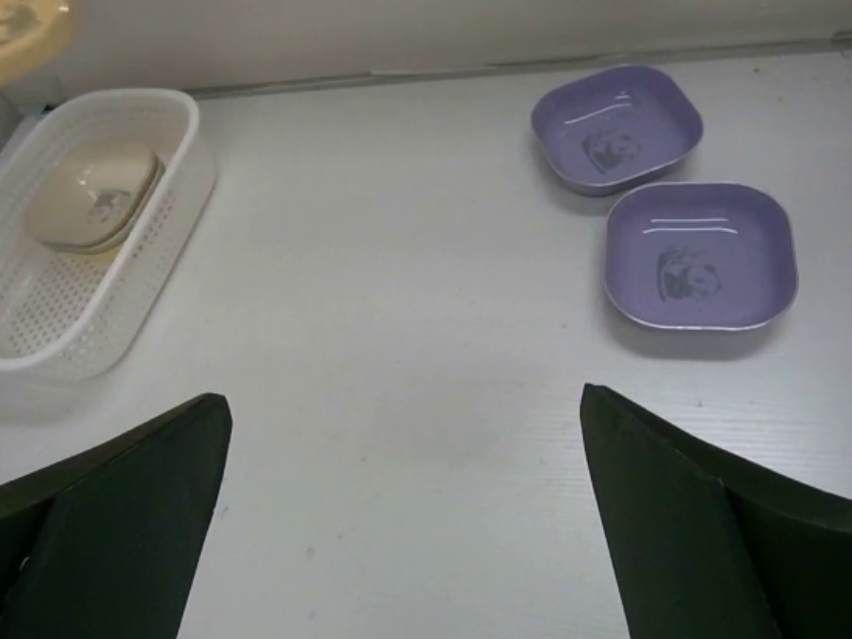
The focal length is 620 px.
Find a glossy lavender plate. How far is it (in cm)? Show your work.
Pixel: (700, 257)
Opposite edges: (607, 257), (793, 257)
Size in the image = 793 - 607 = 186 px
Physical size ≈ 14.2 cm
Distance from the camera = focal length × physical size / size in the image = 620 × 14.2 / 186 = 47.3 cm
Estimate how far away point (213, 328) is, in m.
0.61
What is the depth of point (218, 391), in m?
0.58
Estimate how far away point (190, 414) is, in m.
0.13
